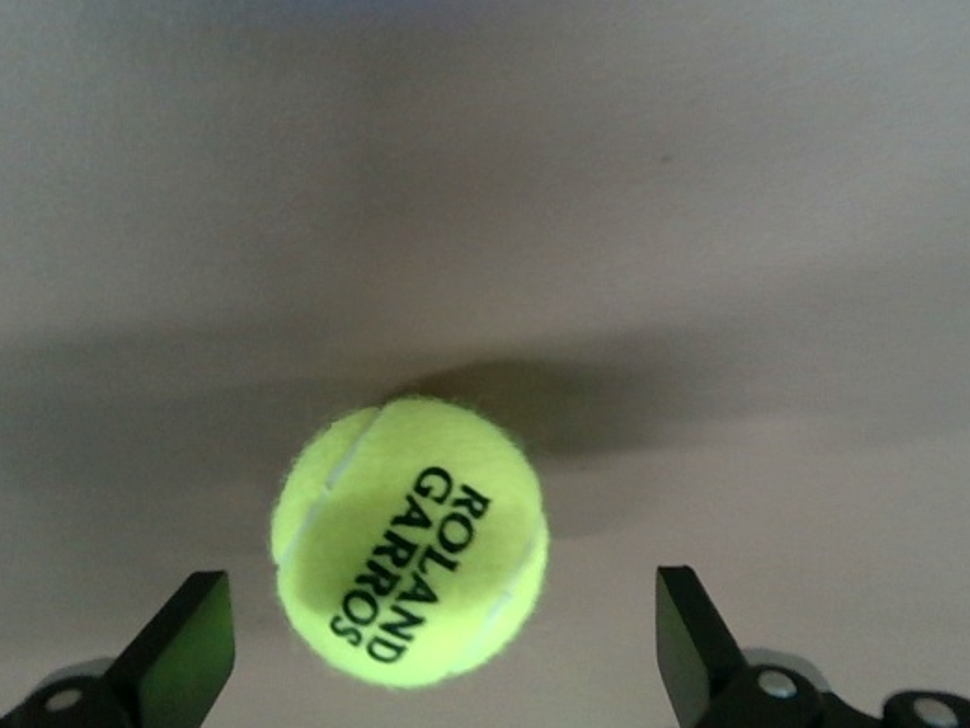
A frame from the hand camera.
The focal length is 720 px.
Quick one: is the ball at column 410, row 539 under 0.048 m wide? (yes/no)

No

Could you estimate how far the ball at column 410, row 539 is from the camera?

~159 mm

